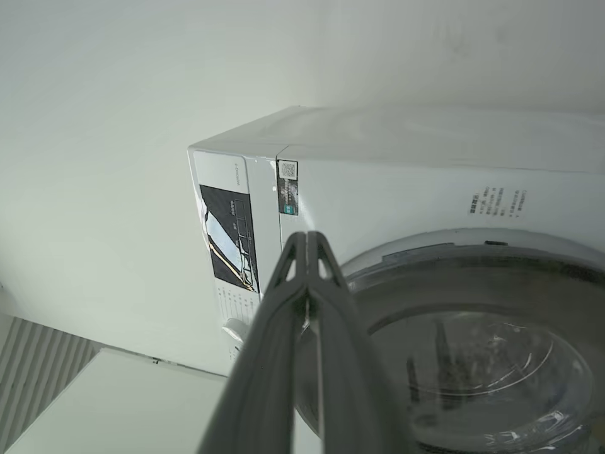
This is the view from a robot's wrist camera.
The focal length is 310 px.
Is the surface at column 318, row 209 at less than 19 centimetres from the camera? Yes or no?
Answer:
no
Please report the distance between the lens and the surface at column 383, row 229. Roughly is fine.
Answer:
36 centimetres
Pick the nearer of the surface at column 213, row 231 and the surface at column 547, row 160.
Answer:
the surface at column 547, row 160
